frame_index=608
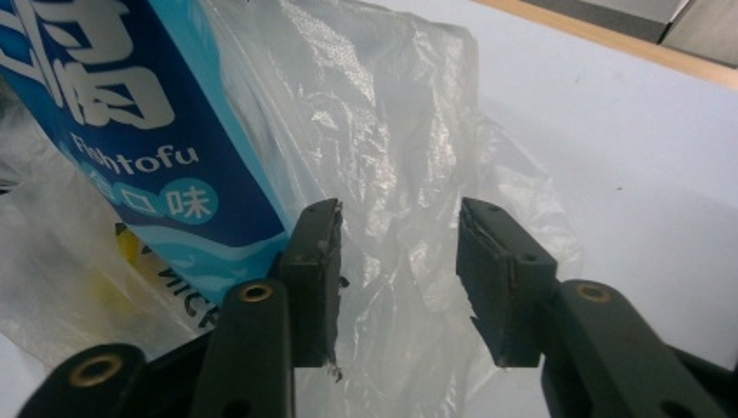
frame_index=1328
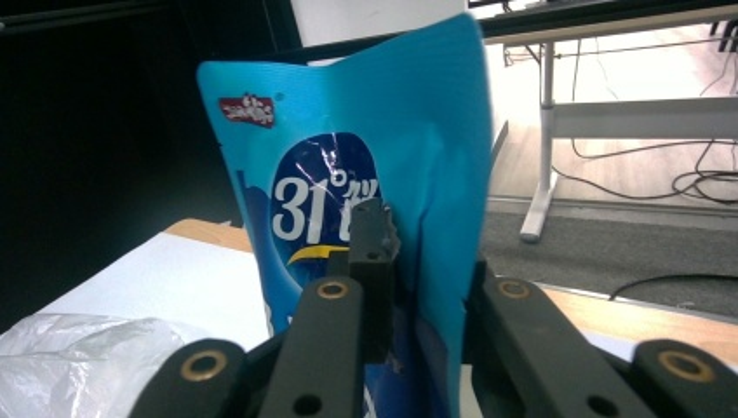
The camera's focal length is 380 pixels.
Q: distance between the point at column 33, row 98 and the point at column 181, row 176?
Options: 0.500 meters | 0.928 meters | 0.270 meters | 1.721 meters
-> 0.500 meters
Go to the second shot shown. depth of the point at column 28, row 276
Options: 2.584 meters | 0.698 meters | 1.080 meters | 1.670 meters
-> 1.080 meters
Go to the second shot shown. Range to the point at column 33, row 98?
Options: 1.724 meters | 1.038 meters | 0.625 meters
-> 1.038 meters
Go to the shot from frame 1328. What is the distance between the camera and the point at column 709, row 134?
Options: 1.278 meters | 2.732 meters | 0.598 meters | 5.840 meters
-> 1.278 meters
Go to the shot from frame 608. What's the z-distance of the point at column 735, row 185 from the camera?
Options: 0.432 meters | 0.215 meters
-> 0.215 meters
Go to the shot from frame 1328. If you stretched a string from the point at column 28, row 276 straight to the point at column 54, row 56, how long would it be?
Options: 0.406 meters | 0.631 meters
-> 0.631 meters
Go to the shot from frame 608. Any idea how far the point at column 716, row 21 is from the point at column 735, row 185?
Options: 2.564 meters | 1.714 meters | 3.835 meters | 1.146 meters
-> 1.714 meters
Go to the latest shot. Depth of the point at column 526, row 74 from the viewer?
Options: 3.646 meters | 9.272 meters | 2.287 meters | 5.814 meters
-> 2.287 meters
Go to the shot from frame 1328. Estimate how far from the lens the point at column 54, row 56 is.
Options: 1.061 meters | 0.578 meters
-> 1.061 meters
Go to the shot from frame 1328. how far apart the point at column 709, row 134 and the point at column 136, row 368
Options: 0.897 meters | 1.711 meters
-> 1.711 meters
